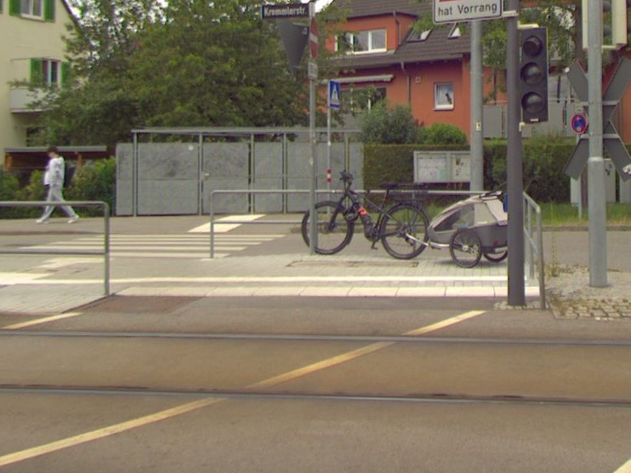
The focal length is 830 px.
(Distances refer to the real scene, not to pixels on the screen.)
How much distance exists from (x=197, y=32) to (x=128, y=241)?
1077 centimetres

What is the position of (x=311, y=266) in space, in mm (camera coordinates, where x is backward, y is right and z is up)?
(-10466, -40, -337)

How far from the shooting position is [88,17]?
89.1ft

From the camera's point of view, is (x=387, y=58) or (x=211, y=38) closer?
(x=211, y=38)

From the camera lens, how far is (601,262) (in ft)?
32.8

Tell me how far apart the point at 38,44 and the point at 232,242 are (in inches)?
1008

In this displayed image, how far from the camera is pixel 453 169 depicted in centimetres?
2236

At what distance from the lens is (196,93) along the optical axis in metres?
25.1

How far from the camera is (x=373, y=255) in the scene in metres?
11.4

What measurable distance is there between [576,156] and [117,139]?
2038 centimetres

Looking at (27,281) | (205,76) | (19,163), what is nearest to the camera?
(27,281)

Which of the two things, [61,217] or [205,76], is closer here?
[61,217]

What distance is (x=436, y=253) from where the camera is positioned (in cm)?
1137

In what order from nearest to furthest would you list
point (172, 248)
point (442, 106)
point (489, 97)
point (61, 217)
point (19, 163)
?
point (172, 248) < point (61, 217) < point (19, 163) < point (489, 97) < point (442, 106)

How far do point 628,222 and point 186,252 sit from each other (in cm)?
923

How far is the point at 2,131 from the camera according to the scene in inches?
1400

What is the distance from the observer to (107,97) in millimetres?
25261

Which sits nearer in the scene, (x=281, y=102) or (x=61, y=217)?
(x=61, y=217)

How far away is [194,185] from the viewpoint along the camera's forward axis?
2190 cm

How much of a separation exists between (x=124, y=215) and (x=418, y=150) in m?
7.78

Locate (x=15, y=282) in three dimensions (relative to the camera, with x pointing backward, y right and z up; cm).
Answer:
(-991, -340, -47)

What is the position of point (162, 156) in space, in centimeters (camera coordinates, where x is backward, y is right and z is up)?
(-2180, -393, 203)

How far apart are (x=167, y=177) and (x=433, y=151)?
705cm
